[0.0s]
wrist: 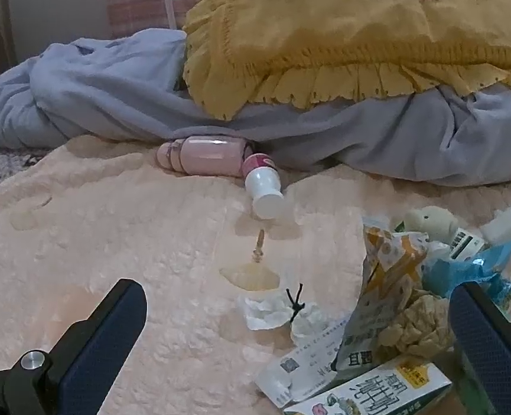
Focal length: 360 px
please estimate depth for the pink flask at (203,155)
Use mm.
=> 557
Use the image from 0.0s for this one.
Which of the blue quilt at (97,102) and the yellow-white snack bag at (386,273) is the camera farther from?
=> blue quilt
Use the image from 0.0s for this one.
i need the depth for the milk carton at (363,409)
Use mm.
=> 215
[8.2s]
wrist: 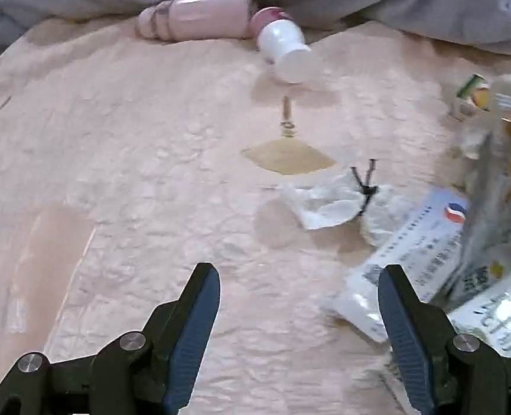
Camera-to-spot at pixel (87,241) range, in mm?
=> 253
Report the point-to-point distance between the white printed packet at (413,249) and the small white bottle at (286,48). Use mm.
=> 221
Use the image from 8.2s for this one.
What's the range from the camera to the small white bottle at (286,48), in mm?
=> 321
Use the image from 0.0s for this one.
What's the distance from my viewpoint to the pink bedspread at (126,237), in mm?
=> 462
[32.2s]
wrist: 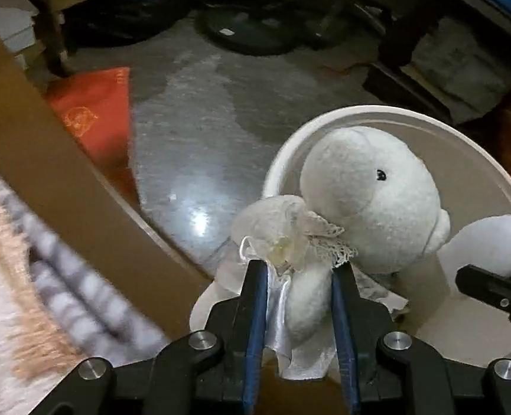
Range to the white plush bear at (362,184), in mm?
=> 104
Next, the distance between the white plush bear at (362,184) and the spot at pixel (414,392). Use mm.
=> 62
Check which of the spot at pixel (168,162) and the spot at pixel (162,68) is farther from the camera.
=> spot at pixel (162,68)
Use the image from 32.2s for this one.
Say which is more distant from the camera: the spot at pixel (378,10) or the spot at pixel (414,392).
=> spot at pixel (378,10)
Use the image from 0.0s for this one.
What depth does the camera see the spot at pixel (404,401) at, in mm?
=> 213
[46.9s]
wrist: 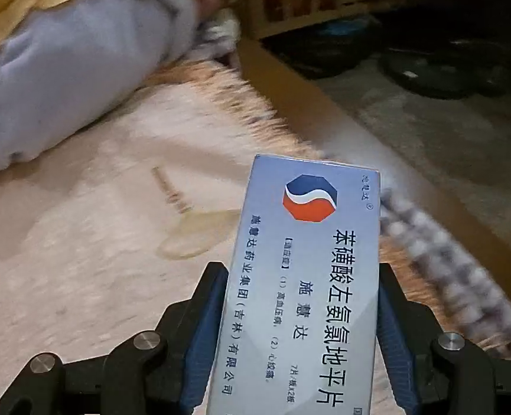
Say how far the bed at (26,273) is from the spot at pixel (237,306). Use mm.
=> 291
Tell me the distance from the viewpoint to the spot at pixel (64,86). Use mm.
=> 300
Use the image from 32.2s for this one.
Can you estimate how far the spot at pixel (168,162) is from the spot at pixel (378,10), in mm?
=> 907
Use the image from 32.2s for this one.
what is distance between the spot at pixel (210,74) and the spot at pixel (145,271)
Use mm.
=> 858
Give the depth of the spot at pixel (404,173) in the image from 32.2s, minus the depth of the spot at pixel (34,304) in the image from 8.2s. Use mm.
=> -110
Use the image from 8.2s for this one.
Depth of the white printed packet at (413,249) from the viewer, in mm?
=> 206
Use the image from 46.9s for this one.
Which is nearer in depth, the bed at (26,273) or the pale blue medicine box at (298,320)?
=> pale blue medicine box
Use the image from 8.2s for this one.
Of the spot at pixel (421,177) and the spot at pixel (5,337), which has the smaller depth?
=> spot at pixel (5,337)
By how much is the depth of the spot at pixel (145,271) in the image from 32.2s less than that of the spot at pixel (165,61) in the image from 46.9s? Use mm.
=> 169
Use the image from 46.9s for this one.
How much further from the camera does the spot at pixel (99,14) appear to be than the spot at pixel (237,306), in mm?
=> 198
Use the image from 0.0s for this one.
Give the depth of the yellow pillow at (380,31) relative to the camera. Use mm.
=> 425
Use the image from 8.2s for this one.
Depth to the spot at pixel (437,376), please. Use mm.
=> 65
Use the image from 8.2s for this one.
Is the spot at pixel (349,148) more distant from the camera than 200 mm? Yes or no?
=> Yes
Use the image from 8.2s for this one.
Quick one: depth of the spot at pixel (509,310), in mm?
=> 151
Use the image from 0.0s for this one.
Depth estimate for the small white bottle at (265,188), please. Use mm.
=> 463
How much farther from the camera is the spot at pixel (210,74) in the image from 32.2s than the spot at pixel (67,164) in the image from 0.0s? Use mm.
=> 323
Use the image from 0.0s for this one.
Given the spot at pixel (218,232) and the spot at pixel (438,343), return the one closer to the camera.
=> spot at pixel (438,343)
